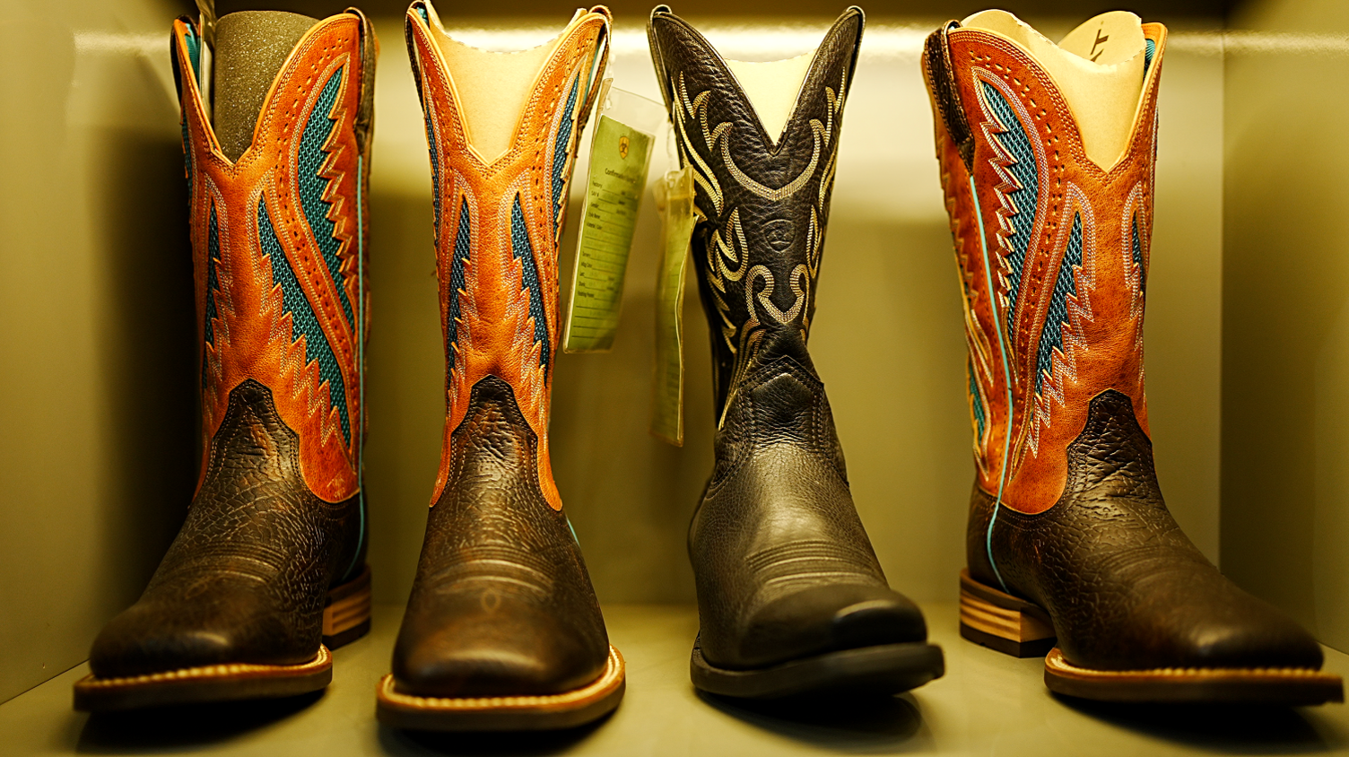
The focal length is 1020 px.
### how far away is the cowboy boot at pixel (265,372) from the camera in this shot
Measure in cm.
In this image, the depth of the cowboy boot at pixel (265,372) is roughly 50.9 cm.

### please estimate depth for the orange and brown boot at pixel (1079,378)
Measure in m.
From the lens, the orange and brown boot at pixel (1079,378) is about 0.509 m away.

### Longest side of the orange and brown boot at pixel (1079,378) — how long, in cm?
The estimated length of the orange and brown boot at pixel (1079,378) is 34.9 cm.

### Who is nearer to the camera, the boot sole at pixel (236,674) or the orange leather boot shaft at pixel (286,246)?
Of the boot sole at pixel (236,674) and the orange leather boot shaft at pixel (286,246), the shallower in depth is the boot sole.

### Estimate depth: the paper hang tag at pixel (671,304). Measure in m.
The paper hang tag at pixel (671,304) has a depth from the camera of 0.564 m.

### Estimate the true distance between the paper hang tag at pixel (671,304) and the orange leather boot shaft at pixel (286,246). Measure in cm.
From the paper hang tag at pixel (671,304) to the orange leather boot shaft at pixel (286,246) it is 20.1 cm.

